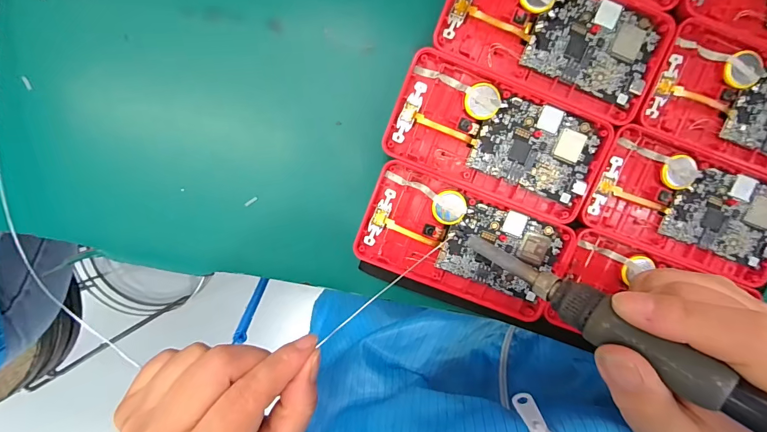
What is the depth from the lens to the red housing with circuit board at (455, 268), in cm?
22.2
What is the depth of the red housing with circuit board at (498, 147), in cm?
21.1
